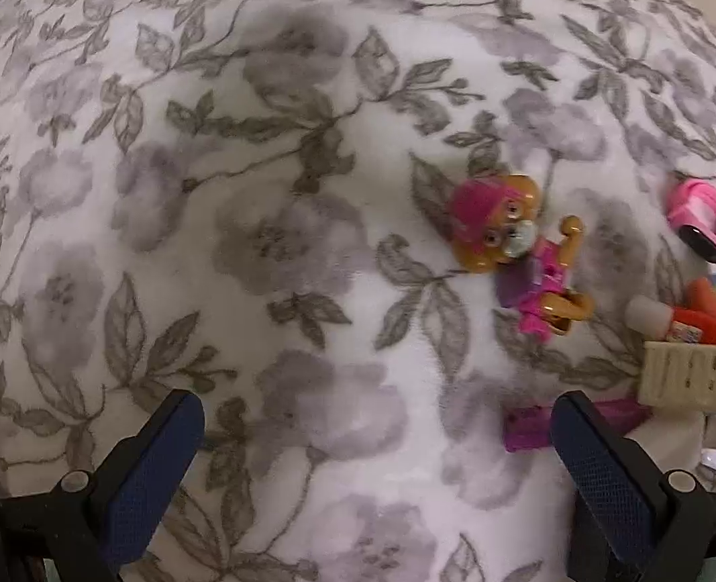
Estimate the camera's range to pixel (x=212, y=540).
approximately 16 centimeters
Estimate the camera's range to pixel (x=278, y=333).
approximately 18 centimeters
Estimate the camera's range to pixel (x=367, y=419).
approximately 17 centimeters
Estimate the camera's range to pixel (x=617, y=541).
approximately 6 centimeters
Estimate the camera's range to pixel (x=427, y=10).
approximately 22 centimeters
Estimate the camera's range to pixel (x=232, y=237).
approximately 19 centimeters
